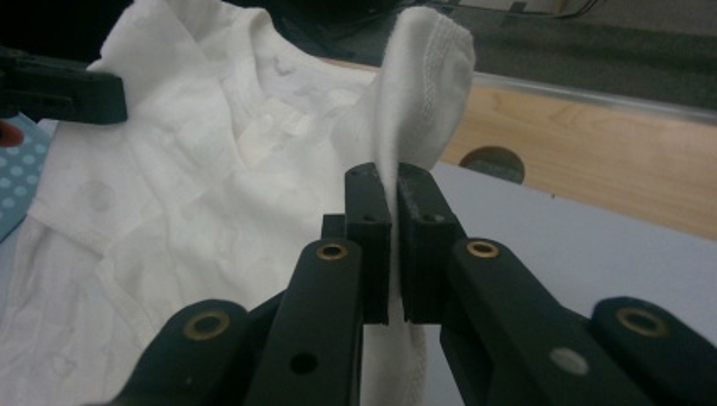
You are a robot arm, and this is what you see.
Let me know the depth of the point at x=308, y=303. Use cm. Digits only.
6.1
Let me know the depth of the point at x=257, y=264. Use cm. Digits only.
16.5
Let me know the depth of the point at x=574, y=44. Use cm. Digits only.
125.8
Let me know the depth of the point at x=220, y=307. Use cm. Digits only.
6.1
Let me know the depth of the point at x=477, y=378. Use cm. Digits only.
6.6
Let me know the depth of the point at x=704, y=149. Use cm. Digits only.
24.9
